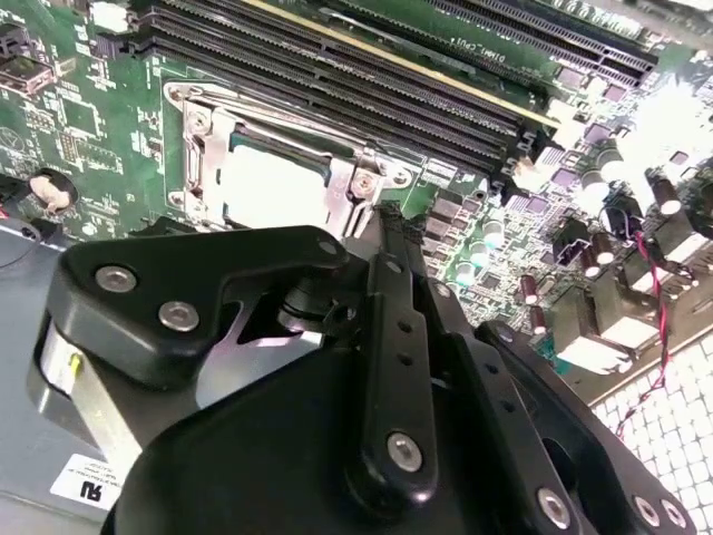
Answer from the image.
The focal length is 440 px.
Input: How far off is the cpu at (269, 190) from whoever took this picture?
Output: 186 millimeters.
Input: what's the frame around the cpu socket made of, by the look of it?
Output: shiny silver metal
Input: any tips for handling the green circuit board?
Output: hold by the edges, ground yourself first
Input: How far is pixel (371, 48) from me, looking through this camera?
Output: 114 millimeters.
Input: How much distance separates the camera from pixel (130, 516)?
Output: 50 millimeters.
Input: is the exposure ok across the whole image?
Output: no, some bright areas are blown out
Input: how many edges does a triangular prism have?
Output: A triangular prism has nine edges.
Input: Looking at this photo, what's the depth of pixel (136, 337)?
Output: 66 millimeters.
